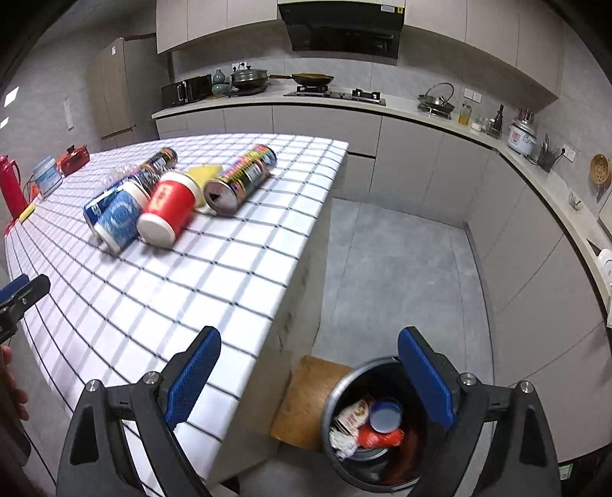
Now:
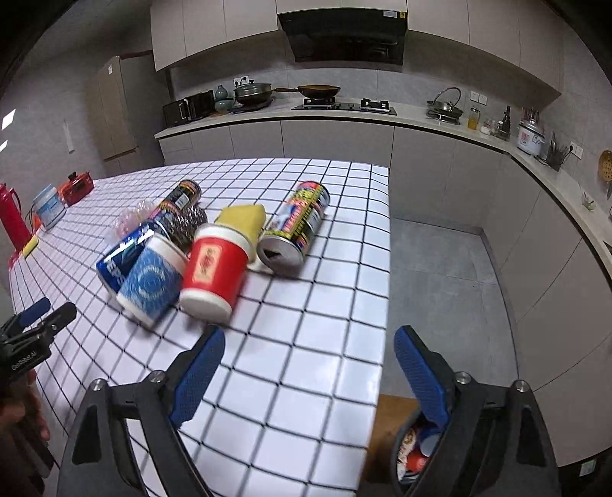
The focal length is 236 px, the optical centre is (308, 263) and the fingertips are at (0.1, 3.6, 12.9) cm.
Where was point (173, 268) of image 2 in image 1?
[139, 204]
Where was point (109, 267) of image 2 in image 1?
[93, 208]
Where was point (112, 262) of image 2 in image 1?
[96, 205]
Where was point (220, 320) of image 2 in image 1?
[166, 246]
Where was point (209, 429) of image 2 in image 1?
[137, 324]
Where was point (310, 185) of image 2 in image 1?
[259, 147]
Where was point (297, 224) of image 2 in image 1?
[236, 173]
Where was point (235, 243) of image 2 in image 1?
[184, 185]
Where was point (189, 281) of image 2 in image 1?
[146, 209]
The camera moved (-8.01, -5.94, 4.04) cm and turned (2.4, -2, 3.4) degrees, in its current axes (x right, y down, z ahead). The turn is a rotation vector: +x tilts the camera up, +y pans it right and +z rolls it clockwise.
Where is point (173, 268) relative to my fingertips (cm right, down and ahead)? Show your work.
In image 1: (139, 204)
Lens distortion: too large to triangulate
Depth by eye ≈ 21.7 cm
Right of the camera ≈ -14.1 cm
Down from the camera ≈ 0.4 cm
Offset = (right, down, depth) - fingertips = (-14.1, 0.4, 21.7) - (0.1, 3.6, 12.9) = (-14.2, -3.2, 8.8) cm
Between the fingers? no
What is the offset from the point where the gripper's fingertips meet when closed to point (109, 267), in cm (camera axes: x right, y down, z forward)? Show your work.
In image 1: (93, 208)
Lens distortion: too large to triangulate
Depth by eye ≈ 20.7 cm
Right of the camera ≈ -23.9 cm
Down from the camera ≈ 0.5 cm
Offset = (right, down, depth) - fingertips = (-23.9, 0.5, 20.7) - (0.1, 3.6, 12.9) = (-24.0, -3.1, 7.8) cm
Between the fingers? no
